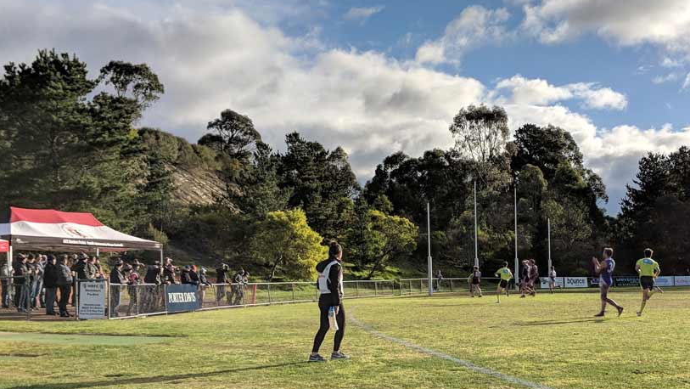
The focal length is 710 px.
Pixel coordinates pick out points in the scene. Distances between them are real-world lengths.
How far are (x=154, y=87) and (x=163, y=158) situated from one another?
13.2 metres

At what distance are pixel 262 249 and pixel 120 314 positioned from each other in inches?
1390

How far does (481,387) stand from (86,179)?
134 feet

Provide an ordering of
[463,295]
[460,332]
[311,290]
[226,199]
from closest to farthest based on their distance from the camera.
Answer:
1. [460,332]
2. [311,290]
3. [463,295]
4. [226,199]

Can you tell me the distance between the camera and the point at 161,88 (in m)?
77.6

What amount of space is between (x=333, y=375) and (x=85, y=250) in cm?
2605

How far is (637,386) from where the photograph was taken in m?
8.63

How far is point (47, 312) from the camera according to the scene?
22.9 m

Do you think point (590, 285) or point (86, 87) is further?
point (590, 285)

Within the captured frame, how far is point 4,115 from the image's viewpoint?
45867 millimetres

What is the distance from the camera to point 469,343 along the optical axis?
13.8 m

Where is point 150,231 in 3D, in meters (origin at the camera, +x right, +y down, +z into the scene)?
(-16.19, 3.08, 59.05)

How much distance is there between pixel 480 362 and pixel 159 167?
55.1 m

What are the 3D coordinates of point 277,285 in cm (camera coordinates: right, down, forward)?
(-344, 468, 3645)

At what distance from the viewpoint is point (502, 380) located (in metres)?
9.28

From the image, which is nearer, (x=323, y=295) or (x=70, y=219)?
(x=323, y=295)

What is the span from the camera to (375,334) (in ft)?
53.0

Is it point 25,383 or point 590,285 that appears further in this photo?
point 590,285

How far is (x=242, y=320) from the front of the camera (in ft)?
71.7

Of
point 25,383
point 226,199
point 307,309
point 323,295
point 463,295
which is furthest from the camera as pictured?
point 226,199

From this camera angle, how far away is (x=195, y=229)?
68500mm

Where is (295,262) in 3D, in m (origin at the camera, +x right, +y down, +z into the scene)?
(-3.93, 5.46, 56.85)

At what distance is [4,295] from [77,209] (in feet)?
72.2
